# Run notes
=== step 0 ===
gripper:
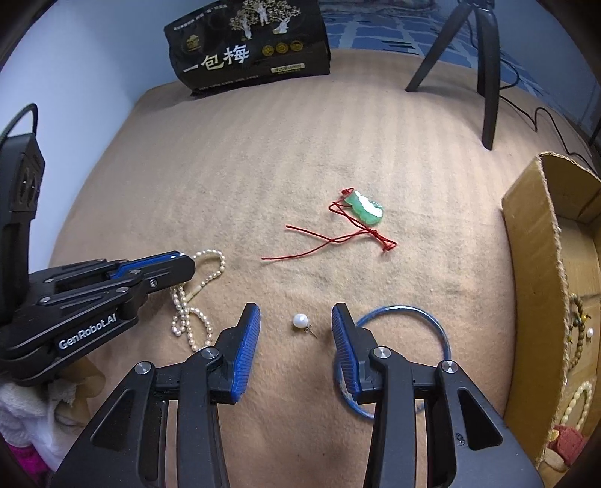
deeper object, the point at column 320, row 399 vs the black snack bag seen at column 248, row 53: The black snack bag seen at column 248, row 53.
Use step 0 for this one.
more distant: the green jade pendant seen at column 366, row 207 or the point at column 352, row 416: The green jade pendant seen at column 366, row 207.
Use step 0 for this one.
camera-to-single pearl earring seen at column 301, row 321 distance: 133 mm.
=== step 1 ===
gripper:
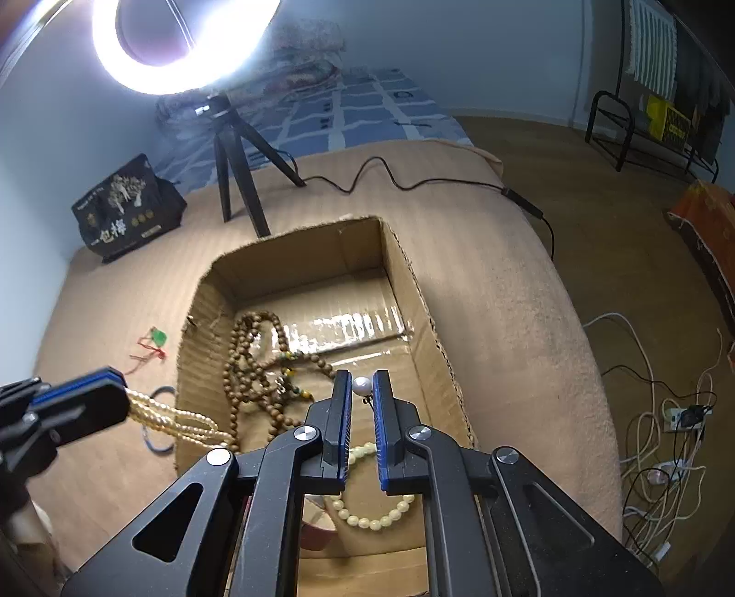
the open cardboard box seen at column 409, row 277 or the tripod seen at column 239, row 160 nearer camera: The open cardboard box.
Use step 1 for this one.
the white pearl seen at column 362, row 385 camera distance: 130 mm.
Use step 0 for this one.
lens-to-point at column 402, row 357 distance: 70 mm.
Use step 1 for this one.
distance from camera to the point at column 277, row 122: 667 mm.
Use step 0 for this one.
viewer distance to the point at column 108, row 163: 303 mm.
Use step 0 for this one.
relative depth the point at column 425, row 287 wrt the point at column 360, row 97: -86 mm.
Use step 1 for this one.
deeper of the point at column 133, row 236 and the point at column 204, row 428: The point at column 133, row 236.
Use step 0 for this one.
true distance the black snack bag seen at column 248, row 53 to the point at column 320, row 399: 386 mm.
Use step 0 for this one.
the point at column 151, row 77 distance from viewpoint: 381 mm.
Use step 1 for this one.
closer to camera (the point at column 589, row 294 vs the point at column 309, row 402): The point at column 309, row 402.
